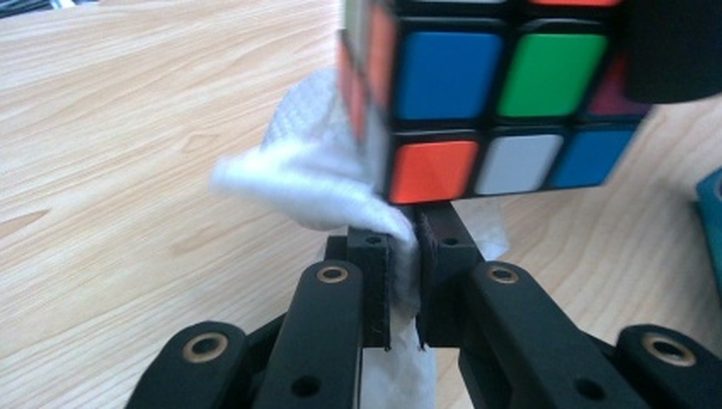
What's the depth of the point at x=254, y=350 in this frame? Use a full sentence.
The point at x=254, y=350 appears at a camera distance of 6.4 cm.
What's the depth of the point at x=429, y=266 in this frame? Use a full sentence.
The point at x=429, y=266 appears at a camera distance of 7.5 cm.
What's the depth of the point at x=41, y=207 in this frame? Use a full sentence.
The point at x=41, y=207 appears at a camera distance of 16.6 cm.
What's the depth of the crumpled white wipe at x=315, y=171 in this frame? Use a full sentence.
The crumpled white wipe at x=315, y=171 appears at a camera distance of 9.2 cm.
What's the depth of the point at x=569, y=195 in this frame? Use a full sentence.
The point at x=569, y=195 appears at a camera distance of 20.0 cm.
